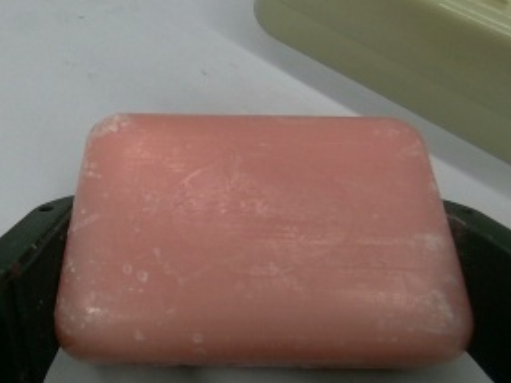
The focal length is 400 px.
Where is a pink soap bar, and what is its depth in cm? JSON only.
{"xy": [261, 254], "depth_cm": 6.9}
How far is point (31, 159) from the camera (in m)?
0.116
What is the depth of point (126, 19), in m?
0.143
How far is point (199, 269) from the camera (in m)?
0.068
